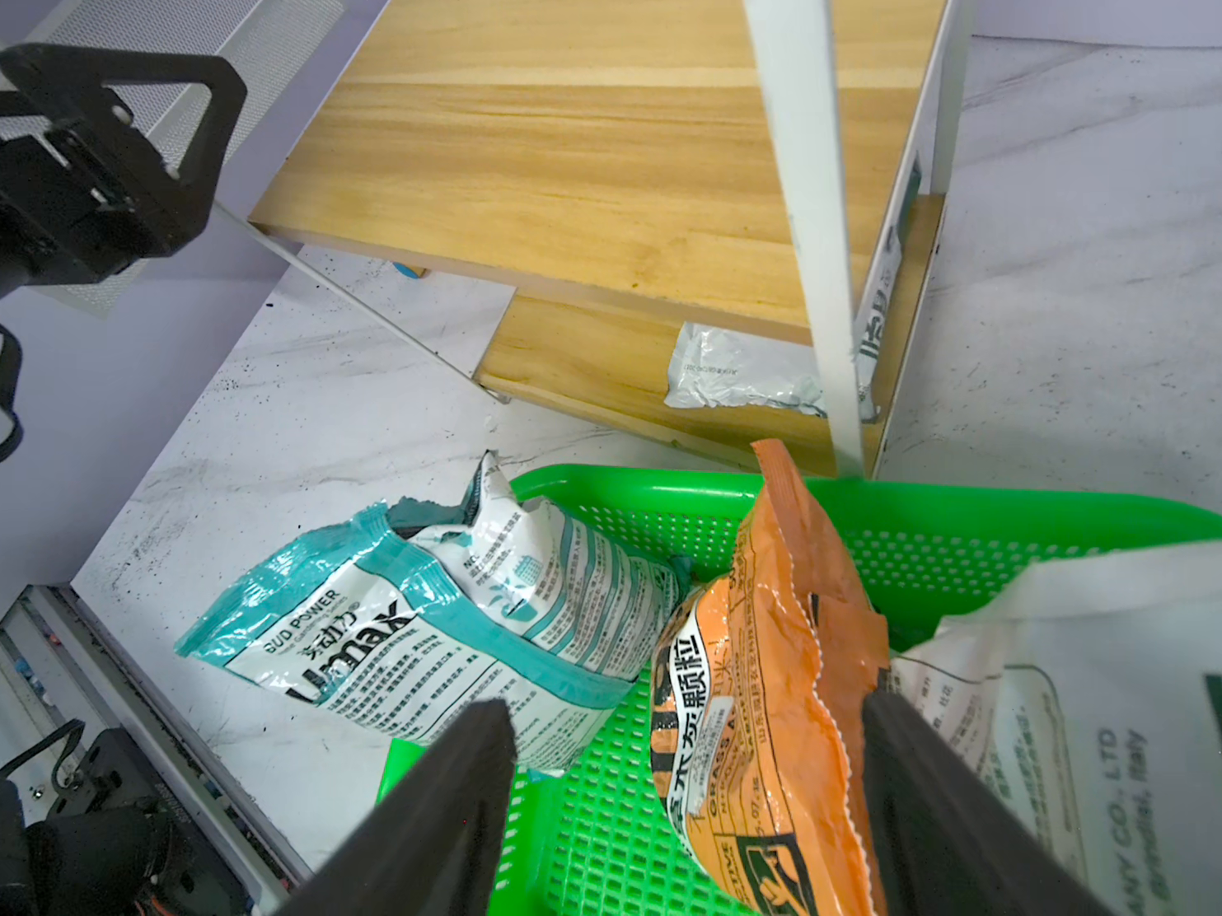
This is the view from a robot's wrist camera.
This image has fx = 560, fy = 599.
Would shoving the crinkly teal-and-white plastic fertilizer bag near column 415, row 612 leftward bring it closer to the middle of the picture?
no

Which border of the frame, left or right, lies furthest from the crinkly teal-and-white plastic fertilizer bag near column 415, row 612?
right

